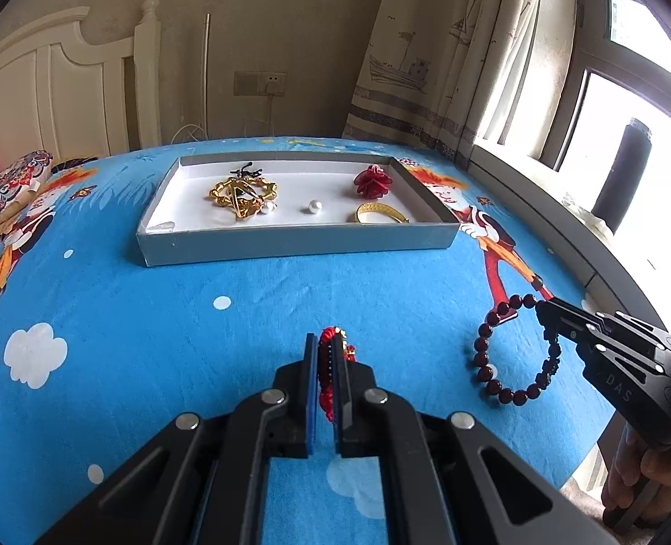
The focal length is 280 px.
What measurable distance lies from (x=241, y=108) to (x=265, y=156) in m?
0.666

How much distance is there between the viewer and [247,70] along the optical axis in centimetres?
70.2

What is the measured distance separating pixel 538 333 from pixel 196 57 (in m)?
1.055

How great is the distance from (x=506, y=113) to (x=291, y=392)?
75.7 centimetres

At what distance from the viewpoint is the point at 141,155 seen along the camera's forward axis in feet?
1.085

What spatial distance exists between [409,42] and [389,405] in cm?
78.8

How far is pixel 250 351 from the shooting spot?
0.160m

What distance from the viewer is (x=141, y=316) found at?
0.159 meters

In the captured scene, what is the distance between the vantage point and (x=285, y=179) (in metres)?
0.327

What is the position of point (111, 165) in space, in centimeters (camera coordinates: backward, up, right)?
(-30.8, 17.1, -35.0)

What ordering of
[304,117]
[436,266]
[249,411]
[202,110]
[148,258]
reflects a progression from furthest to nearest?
1. [304,117]
2. [202,110]
3. [436,266]
4. [148,258]
5. [249,411]

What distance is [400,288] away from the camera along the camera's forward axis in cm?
22.2

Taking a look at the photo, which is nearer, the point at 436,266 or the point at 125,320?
the point at 125,320

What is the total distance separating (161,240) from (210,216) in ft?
0.253

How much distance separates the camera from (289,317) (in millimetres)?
184

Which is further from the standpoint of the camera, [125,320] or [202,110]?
[202,110]

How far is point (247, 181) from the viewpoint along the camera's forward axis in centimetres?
30.0

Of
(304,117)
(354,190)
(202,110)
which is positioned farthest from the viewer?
(304,117)

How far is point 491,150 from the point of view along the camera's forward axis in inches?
18.20

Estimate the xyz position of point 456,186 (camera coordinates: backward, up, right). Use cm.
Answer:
(-42.3, 14.5, 20.5)

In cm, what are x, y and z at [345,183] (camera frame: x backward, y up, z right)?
(-34.0, 11.2, 1.4)

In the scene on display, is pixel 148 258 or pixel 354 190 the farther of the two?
pixel 354 190

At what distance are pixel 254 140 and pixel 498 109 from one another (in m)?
0.565
